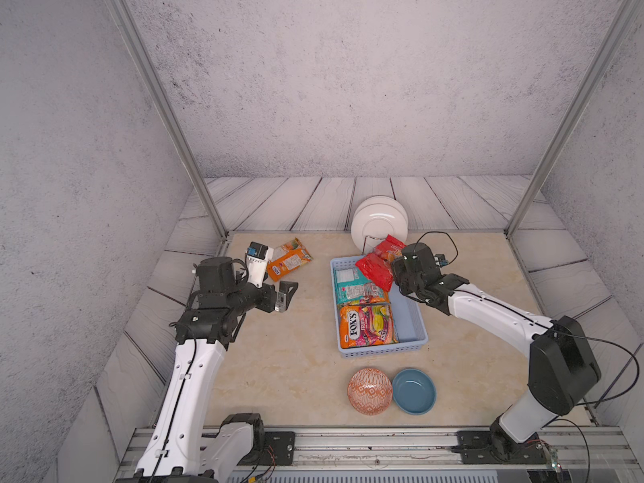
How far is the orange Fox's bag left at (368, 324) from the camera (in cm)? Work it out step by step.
Real size ≈ 12.4 cm
Edges: (366, 304), (369, 345)
Apparent size = √((369 - 366)² + (345 - 304)²) = 41 px
Focal length ≈ 300 px
Depth = focal length × real size / apparent size = 300 × 12.4 / 41 = 90.7 cm
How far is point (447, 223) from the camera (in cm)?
124.4
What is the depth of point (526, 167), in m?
1.05
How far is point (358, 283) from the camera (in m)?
1.00
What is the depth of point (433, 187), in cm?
111.0
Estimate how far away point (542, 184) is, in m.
1.06
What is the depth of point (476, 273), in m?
1.10
